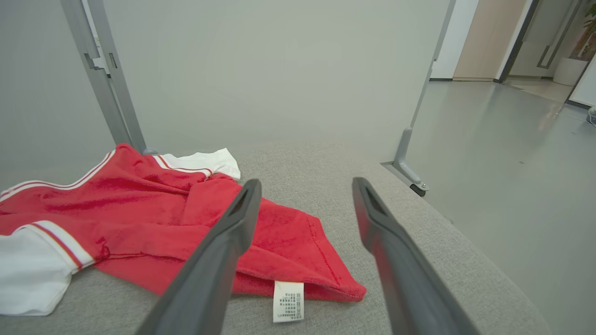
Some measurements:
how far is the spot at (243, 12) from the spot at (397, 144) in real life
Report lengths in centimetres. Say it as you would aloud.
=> Seventy-six centimetres.
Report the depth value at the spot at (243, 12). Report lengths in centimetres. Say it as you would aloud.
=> Fifty-seven centimetres.
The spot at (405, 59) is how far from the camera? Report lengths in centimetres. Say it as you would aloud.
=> Seventy-eight centimetres.
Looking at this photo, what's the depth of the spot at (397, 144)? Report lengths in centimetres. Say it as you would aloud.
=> Ninety-eight centimetres.
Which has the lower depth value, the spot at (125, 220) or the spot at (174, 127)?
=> The spot at (125, 220).
